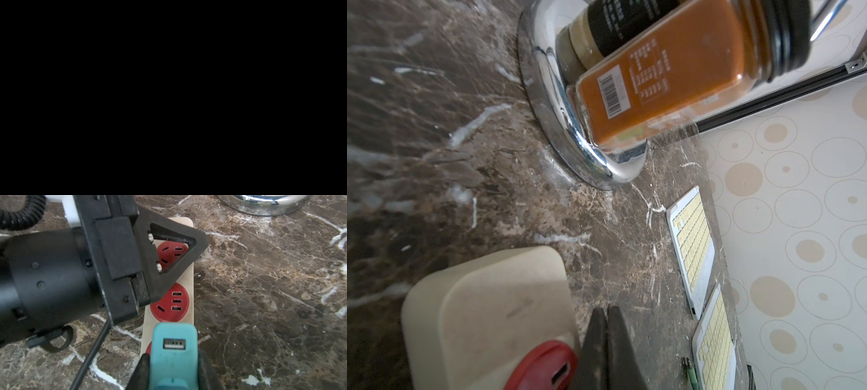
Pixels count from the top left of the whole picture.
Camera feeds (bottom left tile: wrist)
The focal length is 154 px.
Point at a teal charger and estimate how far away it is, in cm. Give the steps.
Position in the image: (174, 344)
Endpoints: (149, 367), (197, 367)
Size in the image = 197 - 149 = 48 px
Physical size ~ 2.4 cm
Depth = focal length * physical size / size in the image = 154 * 2.4 / 48 = 7.7 cm
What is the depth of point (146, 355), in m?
0.089
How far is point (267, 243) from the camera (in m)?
0.186
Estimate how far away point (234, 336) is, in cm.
15.4
